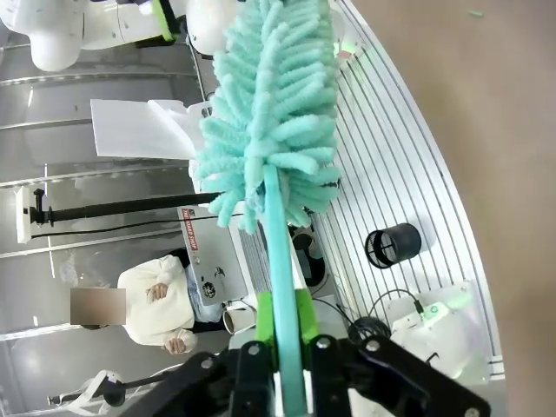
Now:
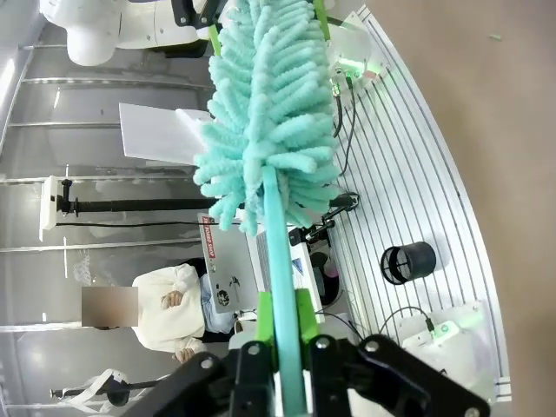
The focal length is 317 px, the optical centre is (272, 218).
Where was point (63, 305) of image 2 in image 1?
[53, 307]
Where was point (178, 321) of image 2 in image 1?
[166, 313]
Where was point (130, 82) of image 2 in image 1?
[103, 76]
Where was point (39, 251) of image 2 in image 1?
[24, 255]
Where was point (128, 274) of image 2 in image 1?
[113, 270]
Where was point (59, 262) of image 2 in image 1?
[45, 264]
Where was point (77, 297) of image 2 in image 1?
[66, 298]
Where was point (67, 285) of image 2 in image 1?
[55, 287]
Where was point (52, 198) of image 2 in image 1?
[25, 211]
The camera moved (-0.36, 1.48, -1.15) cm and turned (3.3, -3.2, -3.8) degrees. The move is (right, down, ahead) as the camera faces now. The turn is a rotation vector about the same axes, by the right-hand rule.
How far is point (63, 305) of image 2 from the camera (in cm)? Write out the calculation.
Same point in image 1: (53, 307)
Lens distortion: too large to triangulate
Depth by eye ≈ 220.7 cm
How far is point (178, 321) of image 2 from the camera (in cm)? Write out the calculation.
Same point in image 1: (166, 313)
Lens distortion: too large to triangulate
Depth by eye ≈ 146.6 cm
